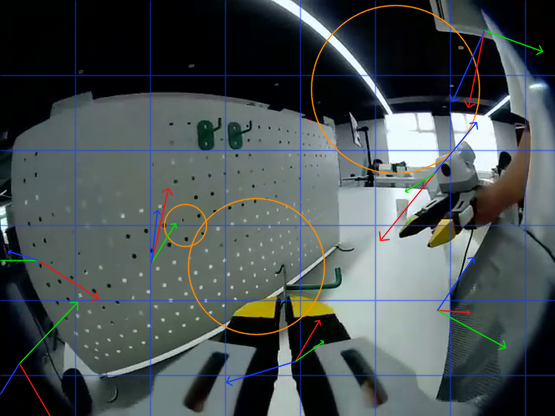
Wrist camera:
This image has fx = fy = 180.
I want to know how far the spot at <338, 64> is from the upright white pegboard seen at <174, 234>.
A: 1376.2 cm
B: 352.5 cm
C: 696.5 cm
B

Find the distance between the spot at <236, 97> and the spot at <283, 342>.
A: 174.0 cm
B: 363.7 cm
B

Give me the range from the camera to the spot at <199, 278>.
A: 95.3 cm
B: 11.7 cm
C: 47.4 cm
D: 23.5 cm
D

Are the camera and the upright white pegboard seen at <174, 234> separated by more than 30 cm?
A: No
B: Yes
A

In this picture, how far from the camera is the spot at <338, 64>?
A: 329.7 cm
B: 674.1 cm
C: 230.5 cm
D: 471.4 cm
C

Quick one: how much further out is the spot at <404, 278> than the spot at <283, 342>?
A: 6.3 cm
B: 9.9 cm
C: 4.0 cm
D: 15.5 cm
B

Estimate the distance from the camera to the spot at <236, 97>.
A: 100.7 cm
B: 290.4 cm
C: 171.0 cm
B

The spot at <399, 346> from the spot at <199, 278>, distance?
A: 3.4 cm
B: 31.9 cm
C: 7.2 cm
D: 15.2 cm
B

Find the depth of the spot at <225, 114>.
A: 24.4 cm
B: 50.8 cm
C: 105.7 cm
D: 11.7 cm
A

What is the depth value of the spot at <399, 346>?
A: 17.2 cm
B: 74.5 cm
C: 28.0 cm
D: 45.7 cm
A

